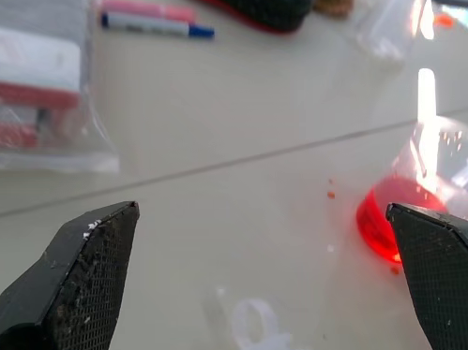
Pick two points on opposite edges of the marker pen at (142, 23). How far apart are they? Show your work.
Actual size ≈ 13.4 cm
Opposite edges: (101, 19), (214, 31)
Size in pixels = √((214 − 101)² + (31 − 19)²) = 114 px
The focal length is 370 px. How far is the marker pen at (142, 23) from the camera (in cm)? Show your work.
Depth = focal length × actual size ÷ size in pixels = 370 × 13.4 ÷ 114 = 43.5 cm
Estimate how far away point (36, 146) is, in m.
0.271
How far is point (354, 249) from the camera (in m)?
0.304
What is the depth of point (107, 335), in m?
0.077
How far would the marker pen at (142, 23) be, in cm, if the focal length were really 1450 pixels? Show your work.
Depth = focal length × actual size ÷ size in pixels = 1450 × 13.4 ÷ 114 = 170.4 cm
